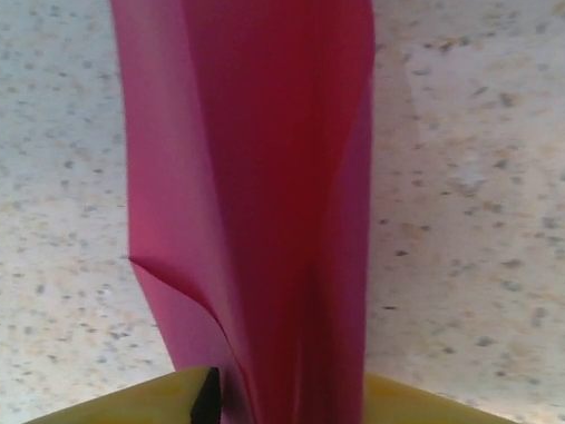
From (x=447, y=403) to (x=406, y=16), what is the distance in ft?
0.293

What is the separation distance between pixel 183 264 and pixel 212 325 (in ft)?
0.069

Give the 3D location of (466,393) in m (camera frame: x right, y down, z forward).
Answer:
(0.047, 0.047, 0.110)

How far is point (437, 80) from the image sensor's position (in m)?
0.108

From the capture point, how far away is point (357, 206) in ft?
0.383

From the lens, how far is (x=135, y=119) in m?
0.138

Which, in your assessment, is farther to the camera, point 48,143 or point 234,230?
point 48,143

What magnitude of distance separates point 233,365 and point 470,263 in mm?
65

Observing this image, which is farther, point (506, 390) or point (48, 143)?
point (48, 143)

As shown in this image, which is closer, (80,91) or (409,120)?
(409,120)

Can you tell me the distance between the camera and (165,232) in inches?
5.34

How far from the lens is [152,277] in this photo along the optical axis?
0.460 feet

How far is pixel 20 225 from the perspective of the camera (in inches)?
6.31

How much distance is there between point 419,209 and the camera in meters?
0.112

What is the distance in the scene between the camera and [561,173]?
10.1cm

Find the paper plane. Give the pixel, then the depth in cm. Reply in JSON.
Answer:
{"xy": [246, 185], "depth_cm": 11.4}

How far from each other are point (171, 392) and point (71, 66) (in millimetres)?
121

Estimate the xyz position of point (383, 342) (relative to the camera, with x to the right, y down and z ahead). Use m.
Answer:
(0.027, 0.035, 0.117)
